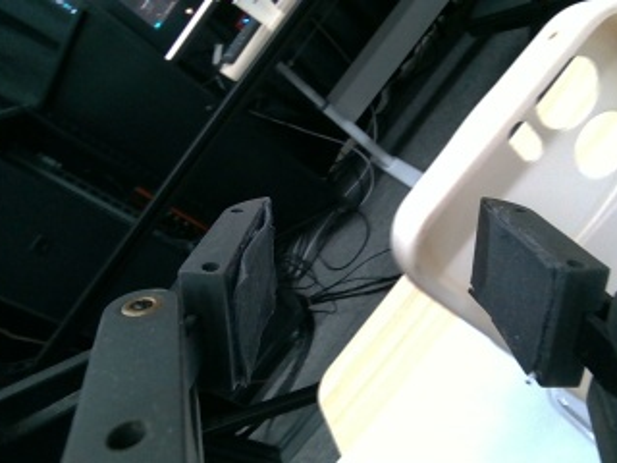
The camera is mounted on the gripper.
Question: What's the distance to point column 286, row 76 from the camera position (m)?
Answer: 1.406

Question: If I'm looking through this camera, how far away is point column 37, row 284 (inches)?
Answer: 43.5

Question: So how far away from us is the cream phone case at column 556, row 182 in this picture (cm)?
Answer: 10.7

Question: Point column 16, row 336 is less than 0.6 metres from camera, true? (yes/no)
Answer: no

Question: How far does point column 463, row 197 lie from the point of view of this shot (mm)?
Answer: 93

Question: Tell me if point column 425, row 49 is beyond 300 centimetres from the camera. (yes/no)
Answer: no

